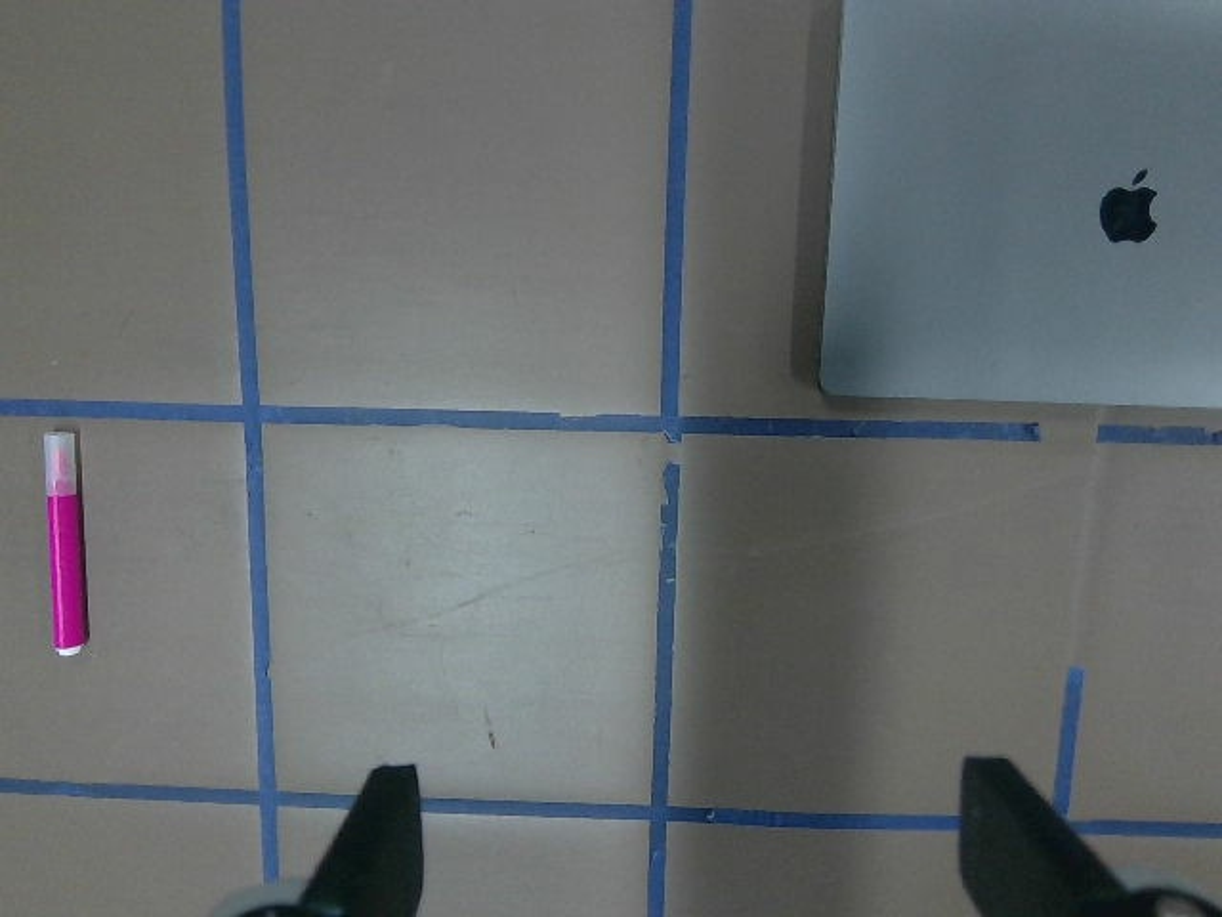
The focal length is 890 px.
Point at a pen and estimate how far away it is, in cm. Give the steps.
Position in the image: (69, 570)
Edges: (61, 432), (71, 653)
Size in pixels = √((71 − 61)² + (653 − 432)²) = 221 px
Physical size ≈ 13.3 cm
Depth = focal length × physical size / size in pixels = 890 × 13.3 / 221 = 53.6 cm
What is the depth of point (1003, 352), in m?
0.48
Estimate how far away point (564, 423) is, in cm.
50.2
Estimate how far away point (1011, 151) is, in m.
0.46
